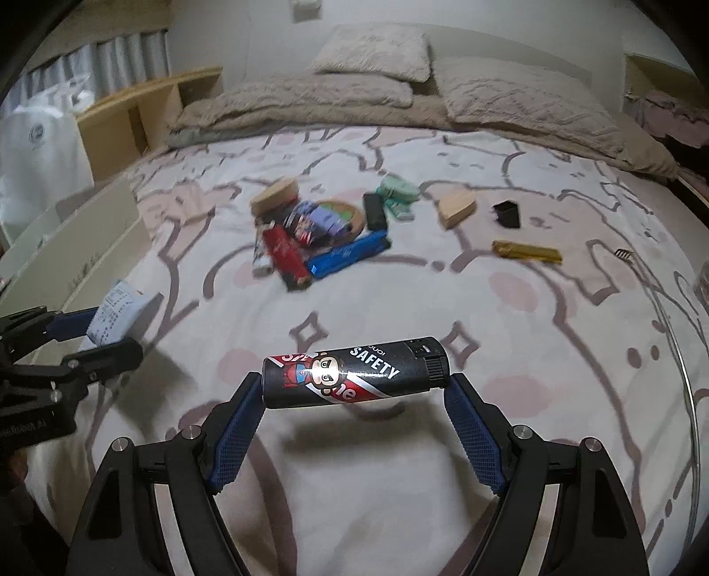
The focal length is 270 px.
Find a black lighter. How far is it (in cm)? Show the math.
Position in the image: (355, 377)
Endpoints: (351, 347), (357, 402)
Span in the image = √((357 - 351)² + (402 - 347)²) = 55 px
Real span ≈ 2.4 cm
Depth = focal length × real span / span in the image = 270 × 2.4 / 55 = 11.8 cm
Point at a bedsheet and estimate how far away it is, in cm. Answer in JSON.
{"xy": [399, 301], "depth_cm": 19.6}
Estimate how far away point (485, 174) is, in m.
0.375
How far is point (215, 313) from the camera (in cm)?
20.1
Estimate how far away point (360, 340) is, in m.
0.175
